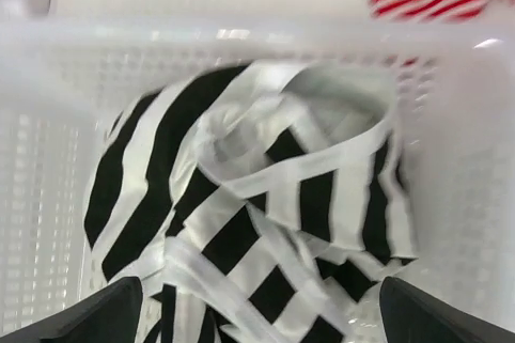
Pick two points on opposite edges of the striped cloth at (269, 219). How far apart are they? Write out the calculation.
True size ≈ 21.0 cm
Endpoints: (91, 251), (406, 196)
Size in the image = √((406 − 91)² + (251 − 196)²) = 320 px
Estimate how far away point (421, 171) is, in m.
0.291
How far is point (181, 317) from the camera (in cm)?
24.0
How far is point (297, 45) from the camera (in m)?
0.217
